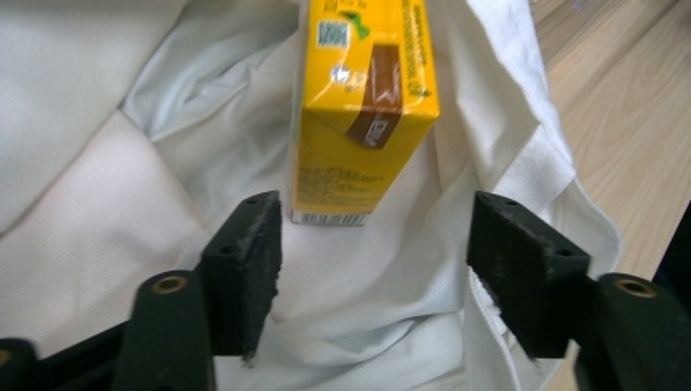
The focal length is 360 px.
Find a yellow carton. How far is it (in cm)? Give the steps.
Position in the image: (365, 116)
Edges: (295, 112), (439, 112)
Apparent size = 439 - 295 = 144 px
True size: about 4.1 cm
Depth = focal length * true size / apparent size = 360 * 4.1 / 144 = 10.2 cm
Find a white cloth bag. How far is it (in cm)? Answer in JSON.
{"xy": [147, 82], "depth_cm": 17.1}
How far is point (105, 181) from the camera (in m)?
0.141
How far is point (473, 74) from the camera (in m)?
0.161
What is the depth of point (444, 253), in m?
0.160
